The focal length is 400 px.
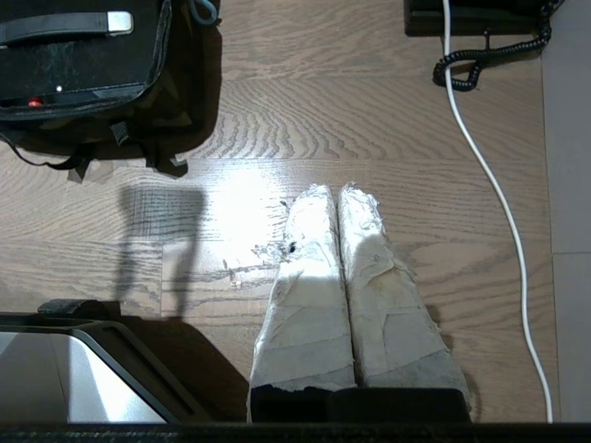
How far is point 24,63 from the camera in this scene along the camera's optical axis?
51.4 centimetres

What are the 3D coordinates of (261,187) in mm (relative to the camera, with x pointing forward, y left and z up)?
(642, 54, 53)

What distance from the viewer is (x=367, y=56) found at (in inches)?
25.75

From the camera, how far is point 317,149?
0.644 meters

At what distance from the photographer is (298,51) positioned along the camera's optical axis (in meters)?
0.660

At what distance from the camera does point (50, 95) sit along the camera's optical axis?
512 millimetres

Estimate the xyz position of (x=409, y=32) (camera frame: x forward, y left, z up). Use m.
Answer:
(0.646, -0.186, 0.309)

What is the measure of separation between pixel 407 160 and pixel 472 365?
33.8 centimetres

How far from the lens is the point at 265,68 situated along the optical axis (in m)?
0.660

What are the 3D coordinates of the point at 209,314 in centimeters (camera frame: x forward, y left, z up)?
(63.0, 13.6, -14.7)

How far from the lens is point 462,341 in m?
0.613

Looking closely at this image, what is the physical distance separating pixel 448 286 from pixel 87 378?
19.73 inches

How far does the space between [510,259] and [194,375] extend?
0.528m

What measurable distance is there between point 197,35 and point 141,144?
192mm

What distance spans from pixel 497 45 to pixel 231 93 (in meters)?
0.439

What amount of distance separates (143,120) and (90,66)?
0.089 meters

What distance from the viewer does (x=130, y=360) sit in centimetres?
39.6

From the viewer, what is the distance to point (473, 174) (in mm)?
629
